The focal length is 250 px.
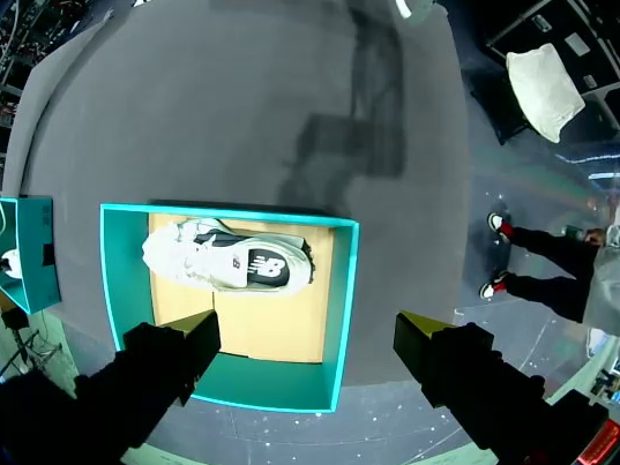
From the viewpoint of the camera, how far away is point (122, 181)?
1.298 ft

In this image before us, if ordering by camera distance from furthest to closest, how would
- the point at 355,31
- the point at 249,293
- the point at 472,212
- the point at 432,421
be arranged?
the point at 432,421, the point at 472,212, the point at 355,31, the point at 249,293

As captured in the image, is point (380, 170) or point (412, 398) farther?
point (412, 398)

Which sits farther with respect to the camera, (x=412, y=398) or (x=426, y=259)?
(x=412, y=398)

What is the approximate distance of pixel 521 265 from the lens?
1.21 meters

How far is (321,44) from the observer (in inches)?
15.25

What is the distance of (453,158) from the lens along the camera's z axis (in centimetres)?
42.1

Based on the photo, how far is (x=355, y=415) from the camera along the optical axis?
1228 millimetres

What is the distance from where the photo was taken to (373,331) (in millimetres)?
441

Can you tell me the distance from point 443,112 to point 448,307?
0.42 meters

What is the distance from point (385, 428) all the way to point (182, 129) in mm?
1959

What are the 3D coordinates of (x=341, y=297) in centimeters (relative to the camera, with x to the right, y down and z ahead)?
(4.2, 8.8, 32.2)

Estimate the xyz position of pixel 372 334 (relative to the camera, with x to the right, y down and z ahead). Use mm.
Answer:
(121, 200, 441)

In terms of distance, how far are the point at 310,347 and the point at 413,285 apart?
234mm

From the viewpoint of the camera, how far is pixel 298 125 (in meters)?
0.40

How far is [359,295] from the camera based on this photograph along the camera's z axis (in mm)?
434

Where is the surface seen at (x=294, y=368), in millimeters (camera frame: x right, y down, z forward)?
(-30, 259, 413)

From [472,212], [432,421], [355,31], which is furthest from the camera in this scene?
[432,421]

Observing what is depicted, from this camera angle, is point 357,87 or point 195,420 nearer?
point 357,87

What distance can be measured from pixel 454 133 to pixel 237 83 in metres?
0.45

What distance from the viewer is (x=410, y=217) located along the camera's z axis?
16.79 inches

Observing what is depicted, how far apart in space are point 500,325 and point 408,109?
169.6 cm

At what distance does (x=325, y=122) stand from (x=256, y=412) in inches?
63.15
